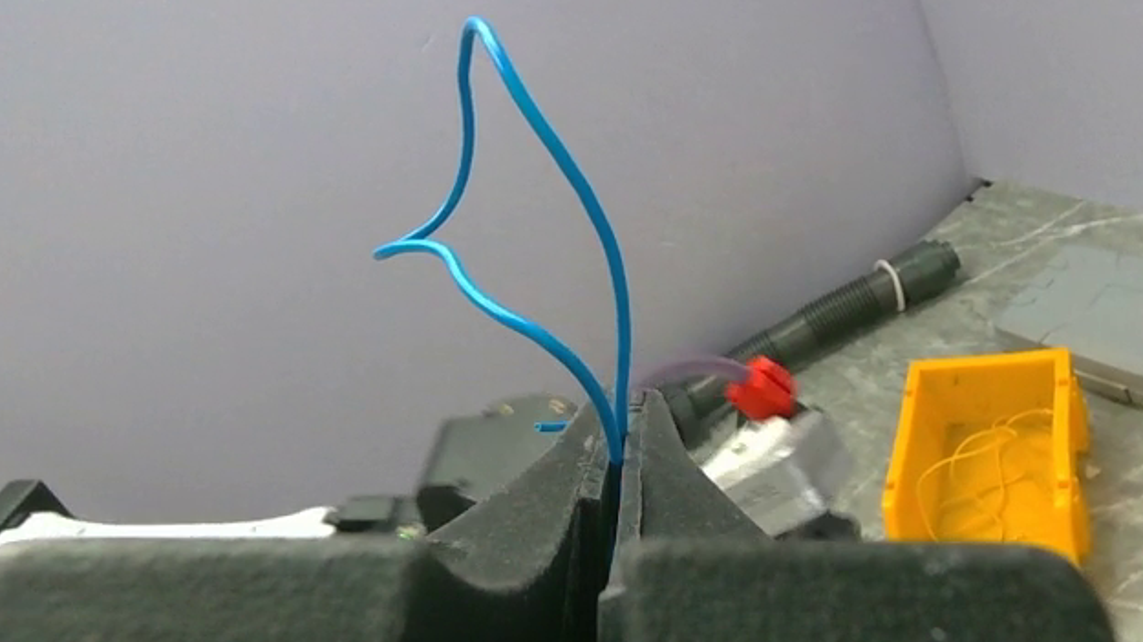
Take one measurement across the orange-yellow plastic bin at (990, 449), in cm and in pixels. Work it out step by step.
Actual span ≈ 12.3 cm
Opposite edges: (893, 457), (1079, 457)
Span in the image = 1079 − 893 = 186 px
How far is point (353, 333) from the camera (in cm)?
69.0
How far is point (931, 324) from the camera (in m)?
0.780
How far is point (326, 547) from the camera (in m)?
0.033
